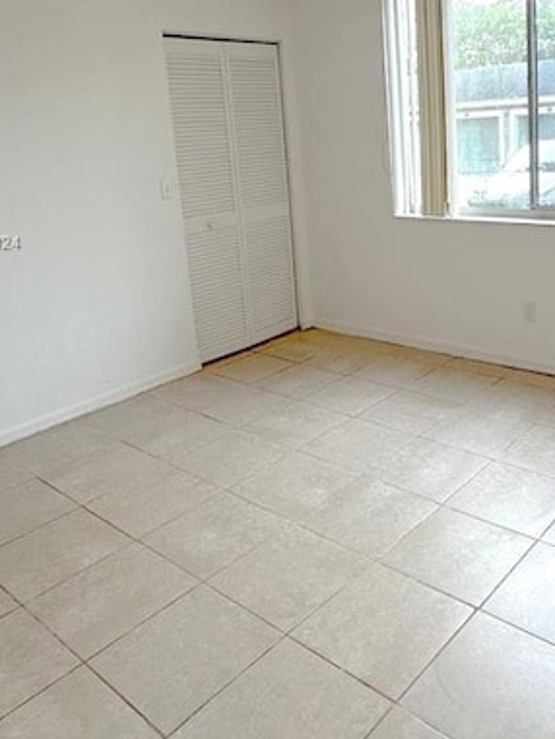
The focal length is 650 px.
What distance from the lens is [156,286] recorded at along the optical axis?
157 inches

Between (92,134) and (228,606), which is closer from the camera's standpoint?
(228,606)

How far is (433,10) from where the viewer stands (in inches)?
130

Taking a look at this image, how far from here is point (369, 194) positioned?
411 cm

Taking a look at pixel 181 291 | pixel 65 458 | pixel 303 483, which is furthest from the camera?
pixel 181 291

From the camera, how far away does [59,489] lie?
3.10 metres

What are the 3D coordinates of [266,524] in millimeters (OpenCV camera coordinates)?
(-10, 541, 2623)

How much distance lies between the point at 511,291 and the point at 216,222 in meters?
1.92

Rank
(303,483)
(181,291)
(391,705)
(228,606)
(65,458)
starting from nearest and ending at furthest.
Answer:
(391,705) < (228,606) < (303,483) < (65,458) < (181,291)

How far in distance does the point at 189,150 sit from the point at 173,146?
119mm

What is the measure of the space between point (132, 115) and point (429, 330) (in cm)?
221

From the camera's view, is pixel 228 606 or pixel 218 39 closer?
pixel 228 606

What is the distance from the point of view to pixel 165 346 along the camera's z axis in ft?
13.5

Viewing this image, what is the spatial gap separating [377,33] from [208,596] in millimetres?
3154

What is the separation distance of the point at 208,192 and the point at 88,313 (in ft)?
3.40

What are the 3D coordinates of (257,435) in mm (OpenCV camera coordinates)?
(-67, 277, 3325)

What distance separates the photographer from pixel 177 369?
4202 millimetres

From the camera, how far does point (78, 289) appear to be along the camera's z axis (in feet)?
12.1

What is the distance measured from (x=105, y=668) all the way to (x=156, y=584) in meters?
0.33

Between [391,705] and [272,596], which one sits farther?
[272,596]

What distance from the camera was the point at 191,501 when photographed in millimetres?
2851

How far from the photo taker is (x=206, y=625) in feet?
7.20

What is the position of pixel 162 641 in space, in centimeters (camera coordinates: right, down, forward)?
(-30, 75, 217)
